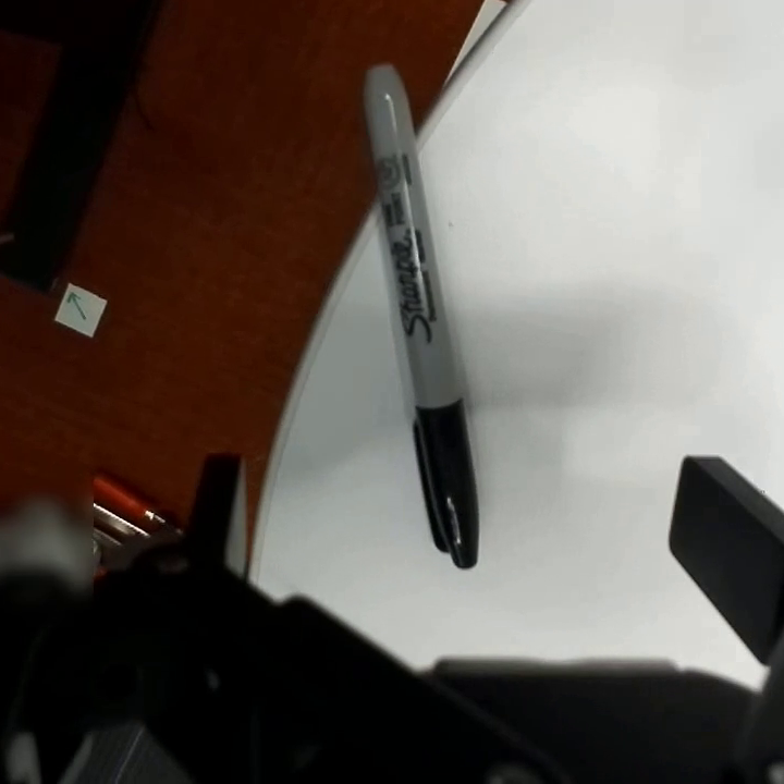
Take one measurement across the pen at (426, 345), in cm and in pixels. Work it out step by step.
Actual span ~ 13.6 cm
Edge pixels: (377, 66), (465, 567)
Apparent span = sqrt((465 - 377)**2 + (567 - 66)**2) = 509 px
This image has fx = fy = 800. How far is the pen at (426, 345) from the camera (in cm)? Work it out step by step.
Distance from the camera = focal length * actual span / apparent span = 800 * 13.6 / 509 = 21.4 cm
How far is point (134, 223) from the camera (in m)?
0.949
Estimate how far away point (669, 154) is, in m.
0.201
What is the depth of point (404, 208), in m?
0.195
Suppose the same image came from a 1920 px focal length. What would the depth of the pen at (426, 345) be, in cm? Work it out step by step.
Distance from the camera = focal length * actual span / apparent span = 1920 * 13.6 / 509 = 51.3 cm
